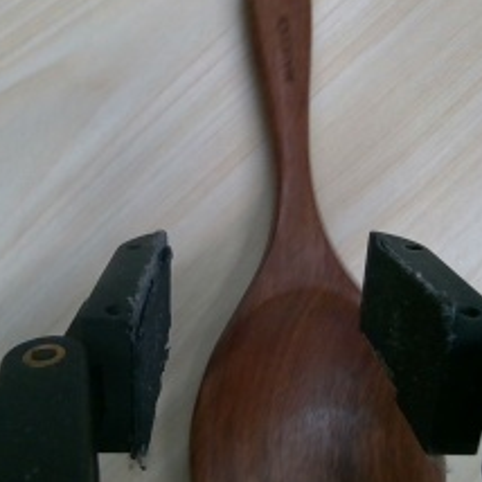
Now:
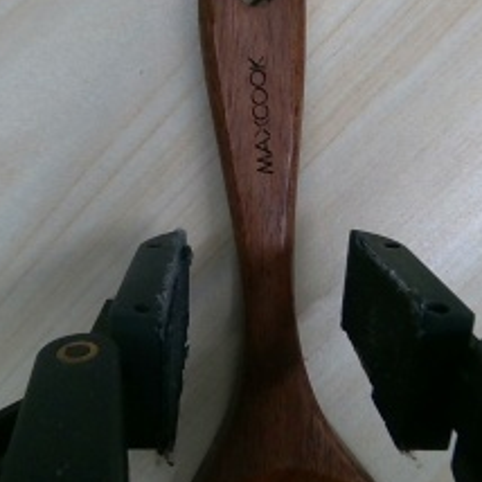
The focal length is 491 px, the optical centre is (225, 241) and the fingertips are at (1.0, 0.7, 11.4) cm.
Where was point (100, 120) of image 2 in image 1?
[172, 60]
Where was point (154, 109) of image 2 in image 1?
[210, 55]
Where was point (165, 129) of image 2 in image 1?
[217, 69]
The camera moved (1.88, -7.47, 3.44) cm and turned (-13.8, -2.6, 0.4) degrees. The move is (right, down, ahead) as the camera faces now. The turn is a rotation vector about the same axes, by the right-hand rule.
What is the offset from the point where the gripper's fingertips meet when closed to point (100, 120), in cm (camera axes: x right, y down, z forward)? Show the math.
Same point in image 1: (172, 60)
Lens distortion: small
Corrected for the turn = (172, 60) rotated by (13.8, 2.6, -0.4) degrees = (187, -89)
Disparity in y = -89 − 120 = -209 px
Pixels from centre = -89 − 241 = -330 px
Depth = (focal length × move down − pixels from centre × move ahead) / disparity = (491 × (-7.47) − (-330) × 3.44) / (-209) = (-3667.77 − (-1135.2)) / (-209) = -2532.57 / (-209) = 12.1 cm
Right of the camera = (x − centre x) × depth / focal length = (100 − 225) × 12.1 / 491 = -3.1 cm
Down from the camera = (y − centre y) × depth / focal length = (120 − 241) × 12.1 / 491 = -3.0 cm
Offset = (right, down, depth) − fingertips = (-3.1, -3.0, 12.1) − (1.0, 0.7, 11.4) = (-4.1, -3.7, 0.7) cm
If I closed now, would that point be between the fingertips? no
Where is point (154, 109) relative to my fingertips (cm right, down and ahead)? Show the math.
Same point in image 1: (210, 55)
Lens distortion: small
Corrected for the turn = (210, 55) rotated by (13.8, 2.6, -0.4) degrees = (230, -97)
Disparity in y = -97 − 109 = -206 px
Pixels from centre = -97 − 241 = -338 px
Depth = (focal length × move down − pixels from centre × move ahead) / disparity = (491 × (-7.47) − (-338) × 3.44) / (-206) = (-3667.77 − (-1162.72)) / (-206) = -2505.05 / (-206) = 12.2 cm
Right of the camera = (x − centre x) × depth / focal length = (154 − 225) × 12.2 / 491 = -1.8 cm
Down from the camera = (y − centre y) × depth / focal length = (109 − 241) × 12.2 / 491 = -3.3 cm
Offset = (right, down, depth) − fingertips = (-1.8, -3.3, 12.2) − (1.0, 0.7, 11.4) = (-2.8, -4.0, 0.8) cm
If I closed now, would that point be between the fingertips? no
